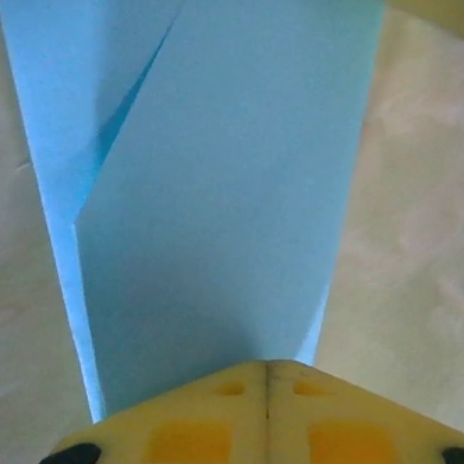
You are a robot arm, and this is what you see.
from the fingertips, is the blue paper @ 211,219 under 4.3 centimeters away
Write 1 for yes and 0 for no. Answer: 1
